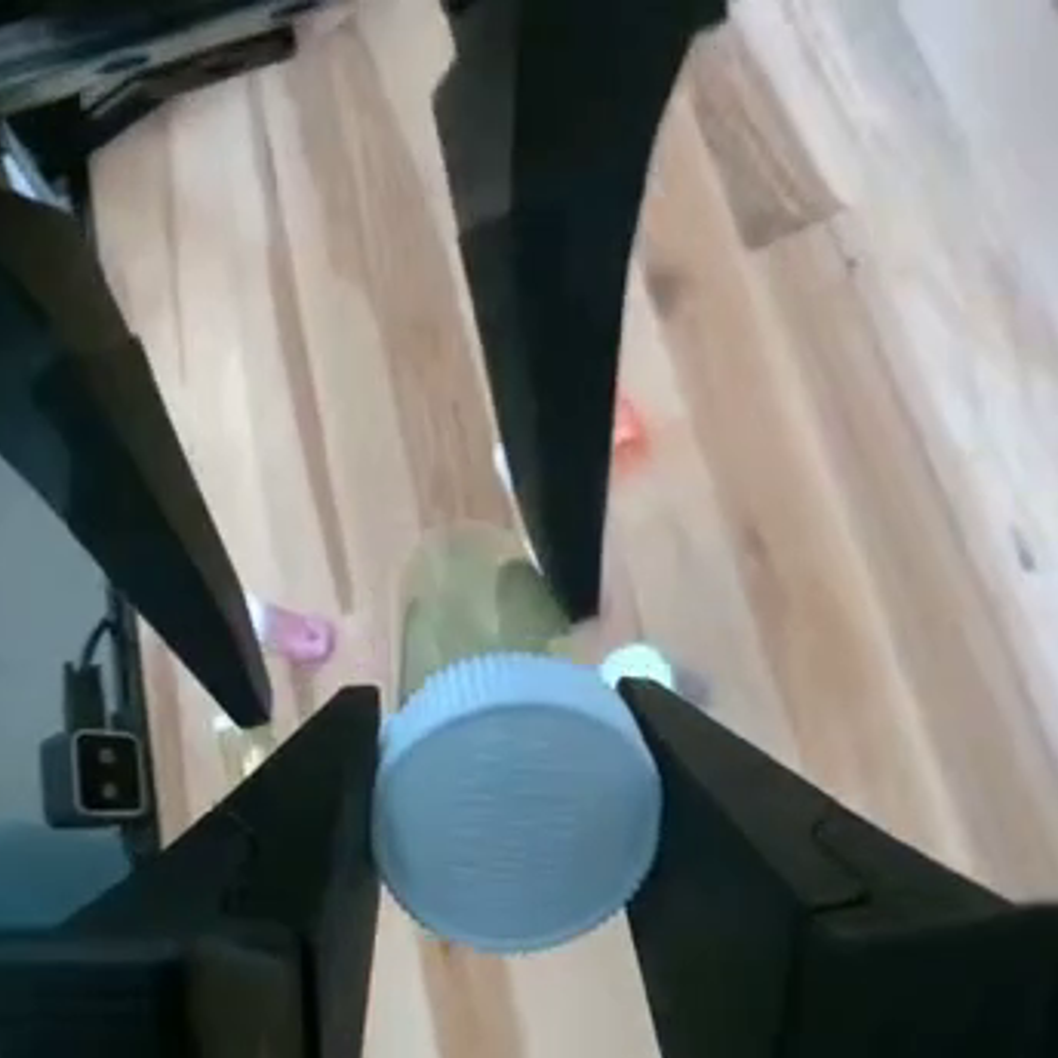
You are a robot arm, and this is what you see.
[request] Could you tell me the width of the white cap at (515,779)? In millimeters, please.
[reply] about 24 millimeters
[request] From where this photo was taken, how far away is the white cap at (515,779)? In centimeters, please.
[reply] about 8.6 centimeters
